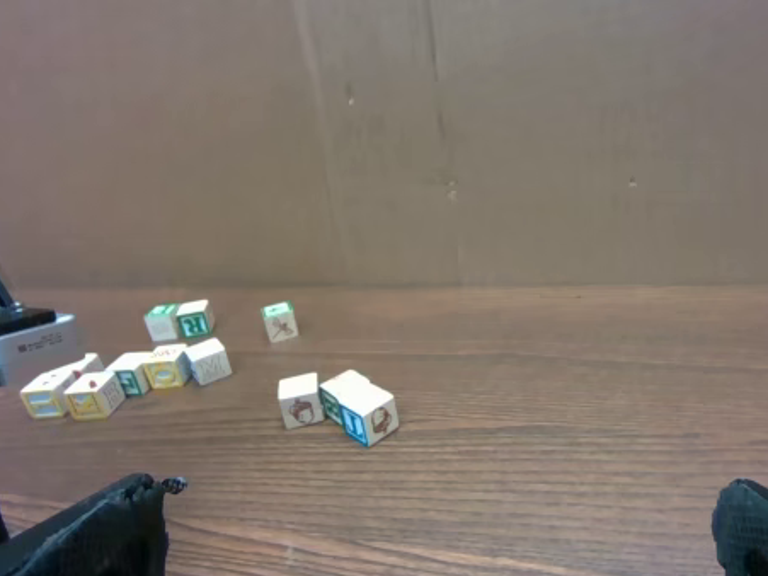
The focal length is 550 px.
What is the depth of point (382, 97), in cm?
58.9
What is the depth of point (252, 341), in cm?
58.5
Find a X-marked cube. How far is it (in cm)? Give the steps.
Pixel: (169, 360)
Opposite edges: (145, 369), (188, 364)
Size in the image = √((188 - 145)² + (369 - 364)²) = 43 px
Real size ≈ 3.8 cm
Depth = focal length × real size / size in the image = 550 × 3.8 / 43 = 48.6 cm
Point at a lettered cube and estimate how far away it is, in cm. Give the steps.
Pixel: (297, 391)
Opposite edges: (295, 378), (305, 424)
Size in the image = √((305 - 295)² + (424 - 378)²) = 47 px
Real size ≈ 3.7 cm
Depth = focal length × real size / size in the image = 550 × 3.7 / 47 = 43.3 cm
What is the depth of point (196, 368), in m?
0.50
